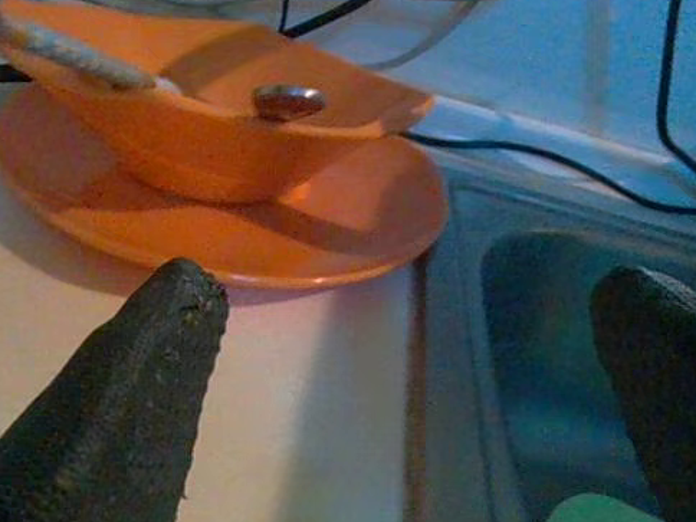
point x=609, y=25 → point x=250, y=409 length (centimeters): 36.3
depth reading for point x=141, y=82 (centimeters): 18.4
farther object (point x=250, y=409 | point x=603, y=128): point x=603, y=128
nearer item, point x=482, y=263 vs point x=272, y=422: point x=272, y=422
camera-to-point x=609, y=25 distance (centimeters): 39.0
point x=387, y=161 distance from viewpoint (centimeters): 34.3
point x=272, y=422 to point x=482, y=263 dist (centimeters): 17.7
